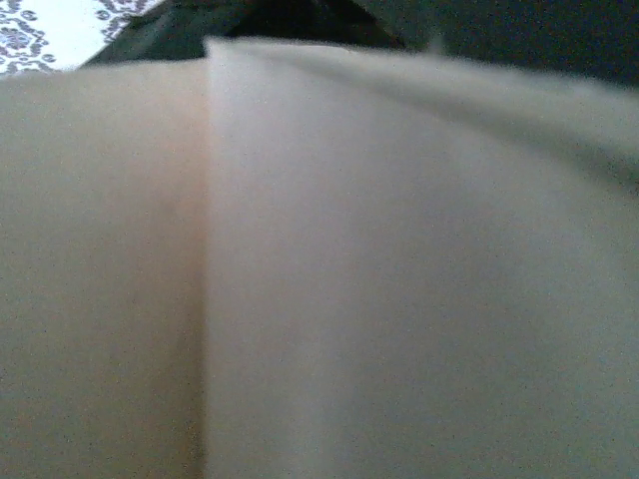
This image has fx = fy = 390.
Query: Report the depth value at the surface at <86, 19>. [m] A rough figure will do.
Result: The depth is 0.48 m.
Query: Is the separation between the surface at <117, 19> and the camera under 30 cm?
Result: No
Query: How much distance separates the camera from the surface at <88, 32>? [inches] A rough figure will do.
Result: The camera is 20 in from the surface at <88, 32>.
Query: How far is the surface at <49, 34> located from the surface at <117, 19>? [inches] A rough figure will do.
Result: About 3 in apart.
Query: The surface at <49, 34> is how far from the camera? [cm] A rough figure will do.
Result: Looks like 48 cm.
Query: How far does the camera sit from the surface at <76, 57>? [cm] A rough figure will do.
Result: Close to 52 cm.
